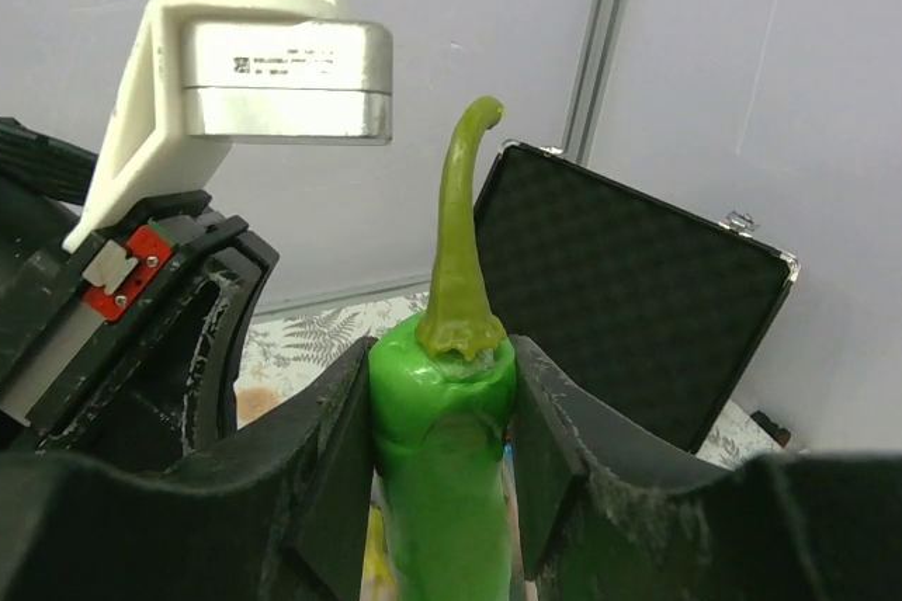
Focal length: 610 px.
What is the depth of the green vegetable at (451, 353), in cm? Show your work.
Physical size ≈ 2.9 cm
Edges: (370, 358), (513, 350)
Size in pixels = √((513 - 370)² + (358 - 350)²) = 143 px
Distance = focal length × physical size / size in pixels = 610 × 2.9 / 143 = 12.4 cm
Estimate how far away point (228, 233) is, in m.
0.15
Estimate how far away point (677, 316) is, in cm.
53.4
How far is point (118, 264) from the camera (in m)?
0.12
